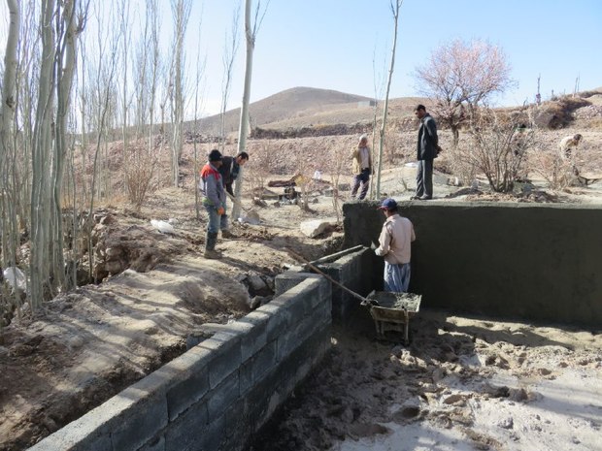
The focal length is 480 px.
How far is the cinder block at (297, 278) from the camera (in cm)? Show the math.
Endpoints: (274, 295), (319, 275)
Physical size ≈ 42.1 cm
Size in the image = sqrt((319 - 274)^2 + (295 - 275)^2) = 49 px
Distance = focal length * physical size / size in the image = 480 * 42.1 / 49 = 412.4 cm
